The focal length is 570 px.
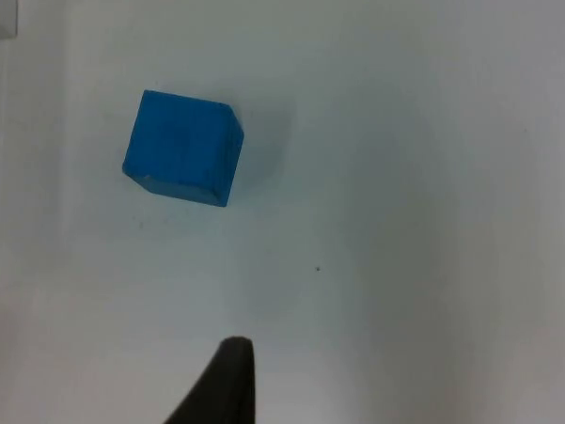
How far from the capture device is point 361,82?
0.36 metres

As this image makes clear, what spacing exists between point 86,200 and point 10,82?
101 millimetres

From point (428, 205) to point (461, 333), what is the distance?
0.249 feet

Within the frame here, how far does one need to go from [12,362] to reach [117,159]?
0.14 m

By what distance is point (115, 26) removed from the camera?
0.39 m

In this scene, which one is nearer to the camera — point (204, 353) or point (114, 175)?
point (204, 353)

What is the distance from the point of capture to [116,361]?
34.1cm

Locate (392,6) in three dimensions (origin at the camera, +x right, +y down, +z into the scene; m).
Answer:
(0.070, -0.132, 0.372)

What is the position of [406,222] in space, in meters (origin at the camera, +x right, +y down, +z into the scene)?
(0.074, 0.006, 0.342)

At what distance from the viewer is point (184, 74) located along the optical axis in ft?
1.24

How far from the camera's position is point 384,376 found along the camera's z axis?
0.32 meters

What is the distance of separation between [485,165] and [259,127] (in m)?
0.14

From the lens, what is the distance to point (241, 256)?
347 mm

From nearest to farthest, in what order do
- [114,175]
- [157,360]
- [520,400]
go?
[520,400], [157,360], [114,175]

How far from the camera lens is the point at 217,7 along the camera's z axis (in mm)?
384

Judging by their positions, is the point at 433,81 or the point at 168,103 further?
the point at 433,81

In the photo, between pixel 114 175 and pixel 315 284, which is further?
pixel 114 175

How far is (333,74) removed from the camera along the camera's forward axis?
367 mm

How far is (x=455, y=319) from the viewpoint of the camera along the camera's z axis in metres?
0.33

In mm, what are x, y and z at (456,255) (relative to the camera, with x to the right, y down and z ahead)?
(101, 25, 335)

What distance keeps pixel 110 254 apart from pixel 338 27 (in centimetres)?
20.4

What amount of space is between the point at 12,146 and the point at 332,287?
0.746 feet

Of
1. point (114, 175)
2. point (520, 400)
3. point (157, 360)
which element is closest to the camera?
point (520, 400)
